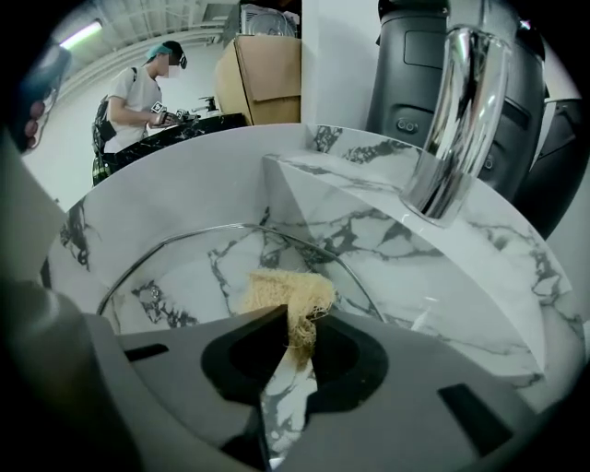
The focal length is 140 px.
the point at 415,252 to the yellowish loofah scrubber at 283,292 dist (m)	0.100
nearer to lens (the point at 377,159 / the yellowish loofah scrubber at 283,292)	yellowish loofah scrubber at 283,292
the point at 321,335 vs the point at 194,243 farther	point at 194,243
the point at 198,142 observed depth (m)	0.120
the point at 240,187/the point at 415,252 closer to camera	point at 415,252
